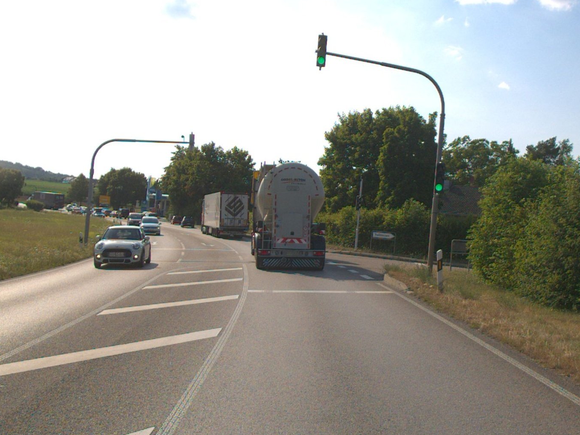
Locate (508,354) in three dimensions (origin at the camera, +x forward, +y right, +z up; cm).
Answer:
(851, 275, -164)

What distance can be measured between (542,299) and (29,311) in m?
10.2

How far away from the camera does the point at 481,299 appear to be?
15146 millimetres

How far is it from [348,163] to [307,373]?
4839cm

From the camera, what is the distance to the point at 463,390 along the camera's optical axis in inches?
256

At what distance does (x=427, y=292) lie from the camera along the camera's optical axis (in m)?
15.6

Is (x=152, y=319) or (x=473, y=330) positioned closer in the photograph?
(x=473, y=330)

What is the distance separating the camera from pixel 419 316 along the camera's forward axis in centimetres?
1222

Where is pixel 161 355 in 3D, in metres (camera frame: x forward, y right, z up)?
(8.22, -1.51, -1.55)

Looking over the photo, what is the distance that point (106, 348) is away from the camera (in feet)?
28.4

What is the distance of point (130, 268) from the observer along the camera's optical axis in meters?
24.7

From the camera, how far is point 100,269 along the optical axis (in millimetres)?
23586

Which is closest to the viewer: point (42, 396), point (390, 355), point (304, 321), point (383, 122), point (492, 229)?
point (42, 396)

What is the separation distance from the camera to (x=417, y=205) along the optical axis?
4281 centimetres

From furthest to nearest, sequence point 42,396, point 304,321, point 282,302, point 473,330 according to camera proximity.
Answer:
point 282,302, point 304,321, point 473,330, point 42,396

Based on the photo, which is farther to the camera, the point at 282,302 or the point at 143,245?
the point at 143,245

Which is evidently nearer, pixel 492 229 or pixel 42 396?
pixel 42 396

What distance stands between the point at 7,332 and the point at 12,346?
127cm

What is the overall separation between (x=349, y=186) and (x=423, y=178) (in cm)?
737

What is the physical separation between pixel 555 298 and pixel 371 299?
3.88 meters

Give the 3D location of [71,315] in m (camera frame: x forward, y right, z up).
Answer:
(11.82, -3.67, -1.58)

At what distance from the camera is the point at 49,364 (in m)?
7.68

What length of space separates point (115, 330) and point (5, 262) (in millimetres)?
12670
